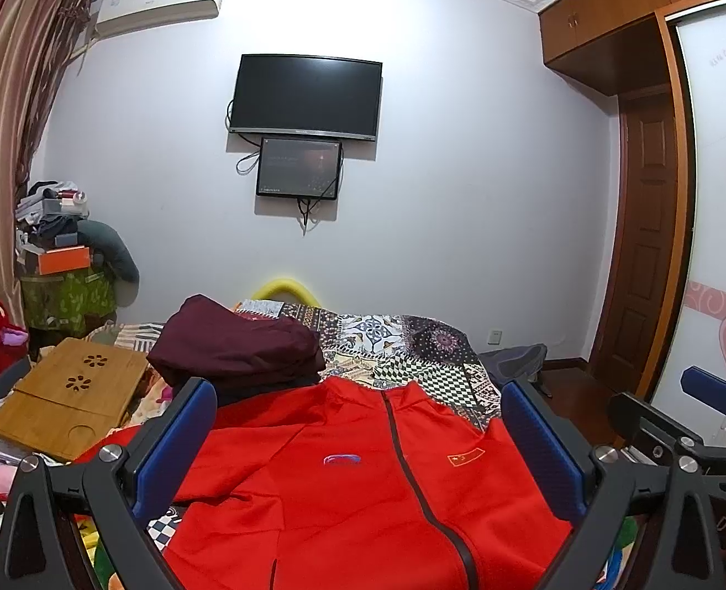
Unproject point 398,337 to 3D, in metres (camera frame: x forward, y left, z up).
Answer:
(0.953, -0.100, -0.119)

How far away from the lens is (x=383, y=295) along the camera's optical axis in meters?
1.721

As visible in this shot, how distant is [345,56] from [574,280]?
6.166ft

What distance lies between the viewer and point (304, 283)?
1.645 m

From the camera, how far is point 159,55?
116.6 centimetres

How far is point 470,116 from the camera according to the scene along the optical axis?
1512 mm

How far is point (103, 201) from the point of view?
4.387 feet

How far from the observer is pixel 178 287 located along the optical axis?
1.548 m

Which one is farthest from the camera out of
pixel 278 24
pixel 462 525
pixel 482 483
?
pixel 278 24

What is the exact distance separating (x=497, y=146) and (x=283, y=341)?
1618mm

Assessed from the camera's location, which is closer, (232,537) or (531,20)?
(232,537)

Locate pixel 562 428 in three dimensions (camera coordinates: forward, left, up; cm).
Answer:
(7.9, -5.7, -3.9)

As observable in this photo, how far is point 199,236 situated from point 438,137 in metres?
1.285

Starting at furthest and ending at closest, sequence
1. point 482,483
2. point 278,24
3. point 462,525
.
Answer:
point 278,24
point 482,483
point 462,525

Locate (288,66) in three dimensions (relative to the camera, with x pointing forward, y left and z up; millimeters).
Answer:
(1268, 340, 1051)

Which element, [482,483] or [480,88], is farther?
[480,88]

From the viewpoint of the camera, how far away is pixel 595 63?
1156mm

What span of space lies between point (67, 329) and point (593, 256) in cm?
299.4

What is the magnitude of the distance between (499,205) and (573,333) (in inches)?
42.89

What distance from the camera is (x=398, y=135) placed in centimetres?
149.8

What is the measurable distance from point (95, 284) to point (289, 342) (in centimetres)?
137.2

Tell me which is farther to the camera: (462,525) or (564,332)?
(564,332)

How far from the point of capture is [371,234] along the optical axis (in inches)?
63.85
